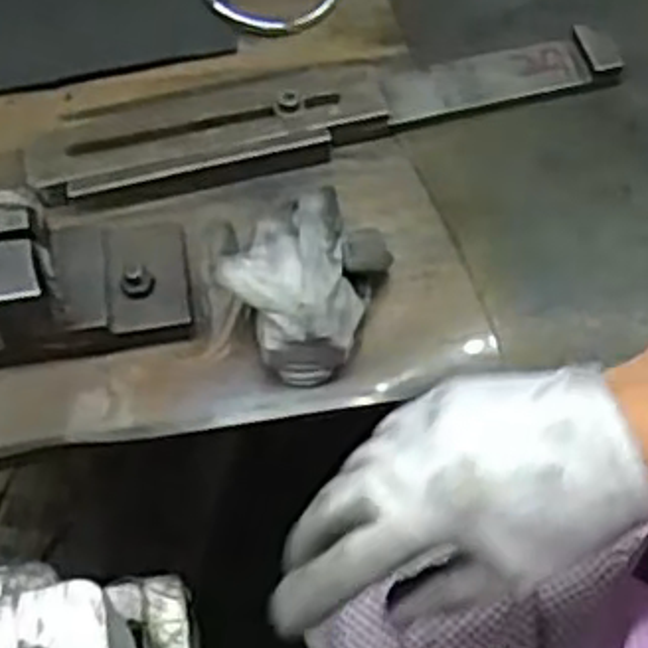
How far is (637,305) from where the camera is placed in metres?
0.594

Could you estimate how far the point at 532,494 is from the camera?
39.5 cm

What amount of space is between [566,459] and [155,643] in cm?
34.8

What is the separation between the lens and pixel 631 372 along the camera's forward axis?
1.357ft

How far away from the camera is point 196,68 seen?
685 mm

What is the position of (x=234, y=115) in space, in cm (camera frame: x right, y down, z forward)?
(-5.2, -12.2, 64.5)

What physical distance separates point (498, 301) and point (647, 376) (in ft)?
0.660

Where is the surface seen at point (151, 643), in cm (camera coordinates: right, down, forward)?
(-9.5, 17.7, 66.6)

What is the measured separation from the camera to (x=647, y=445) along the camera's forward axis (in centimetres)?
39.9

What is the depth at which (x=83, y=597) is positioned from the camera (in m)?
0.489

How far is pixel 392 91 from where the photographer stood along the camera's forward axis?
66.0 cm

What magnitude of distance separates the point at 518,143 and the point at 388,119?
80 millimetres

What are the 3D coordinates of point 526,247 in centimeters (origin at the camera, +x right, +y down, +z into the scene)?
(11.4, -4.3, 61.7)

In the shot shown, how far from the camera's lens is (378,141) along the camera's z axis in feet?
2.140

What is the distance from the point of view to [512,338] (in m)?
0.597

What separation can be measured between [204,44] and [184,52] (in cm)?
1.3
